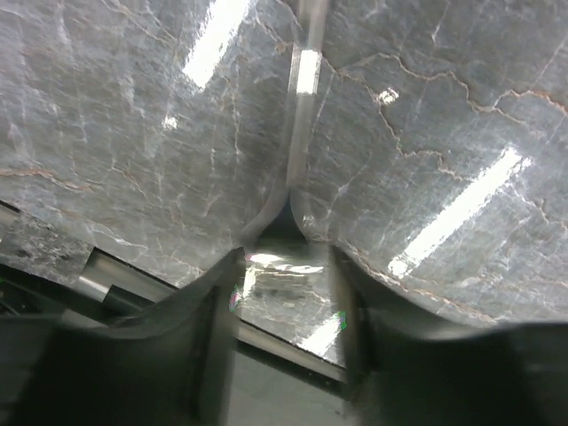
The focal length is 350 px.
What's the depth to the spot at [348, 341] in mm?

116 millimeters

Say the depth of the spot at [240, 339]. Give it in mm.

190 millimeters

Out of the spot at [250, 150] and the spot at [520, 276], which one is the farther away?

the spot at [520, 276]

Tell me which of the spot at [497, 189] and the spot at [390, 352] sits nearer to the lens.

the spot at [390, 352]

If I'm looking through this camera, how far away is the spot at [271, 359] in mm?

197 millimeters

